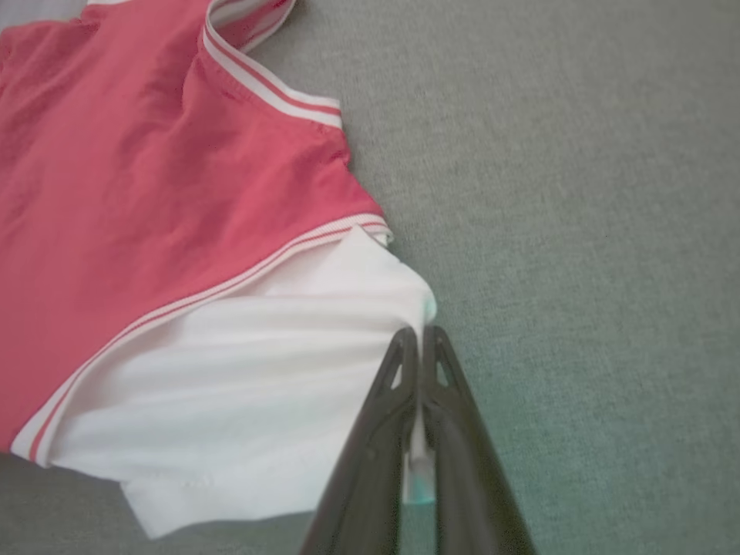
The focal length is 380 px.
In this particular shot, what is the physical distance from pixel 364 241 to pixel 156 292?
0.343ft

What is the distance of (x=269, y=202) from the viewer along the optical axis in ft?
0.627

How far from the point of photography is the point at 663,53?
183 millimetres

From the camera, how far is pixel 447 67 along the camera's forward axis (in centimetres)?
20.8

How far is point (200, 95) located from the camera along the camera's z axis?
22.5cm

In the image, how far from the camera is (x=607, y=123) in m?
0.174

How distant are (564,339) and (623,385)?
2.8 centimetres

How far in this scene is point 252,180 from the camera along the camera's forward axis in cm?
20.3

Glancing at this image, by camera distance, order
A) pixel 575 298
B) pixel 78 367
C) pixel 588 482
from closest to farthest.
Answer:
pixel 588 482 → pixel 575 298 → pixel 78 367

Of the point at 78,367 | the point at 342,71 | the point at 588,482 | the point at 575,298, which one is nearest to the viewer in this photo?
the point at 588,482

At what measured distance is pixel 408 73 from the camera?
0.212 m

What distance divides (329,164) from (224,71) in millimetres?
88

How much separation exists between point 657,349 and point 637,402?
2.3 centimetres

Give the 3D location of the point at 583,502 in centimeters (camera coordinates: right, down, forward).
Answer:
(8.1, 8.6, 12.9)

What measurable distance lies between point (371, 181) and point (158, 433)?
0.144 meters

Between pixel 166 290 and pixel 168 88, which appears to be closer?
pixel 166 290

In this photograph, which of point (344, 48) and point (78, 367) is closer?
point (78, 367)

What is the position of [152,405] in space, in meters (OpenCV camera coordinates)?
(-0.089, 0.053, 0.161)

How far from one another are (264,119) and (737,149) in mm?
232

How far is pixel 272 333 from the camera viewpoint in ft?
0.501

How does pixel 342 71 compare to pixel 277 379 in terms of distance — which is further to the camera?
pixel 342 71

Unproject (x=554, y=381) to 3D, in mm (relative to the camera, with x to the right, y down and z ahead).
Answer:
(75, 42, 144)

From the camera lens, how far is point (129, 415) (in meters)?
0.161
